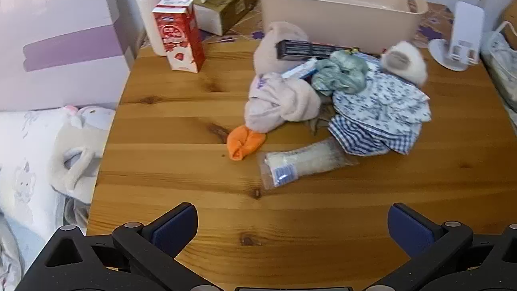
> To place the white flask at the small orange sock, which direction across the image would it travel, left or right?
Right
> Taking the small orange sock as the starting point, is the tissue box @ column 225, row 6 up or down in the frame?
Up
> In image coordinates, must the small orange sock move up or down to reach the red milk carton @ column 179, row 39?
Up
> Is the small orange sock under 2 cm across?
No
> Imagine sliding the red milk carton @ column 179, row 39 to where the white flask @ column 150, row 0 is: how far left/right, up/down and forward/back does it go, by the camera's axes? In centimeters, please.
Left: 4.4 cm; up: 6.0 cm; back: 3.4 cm
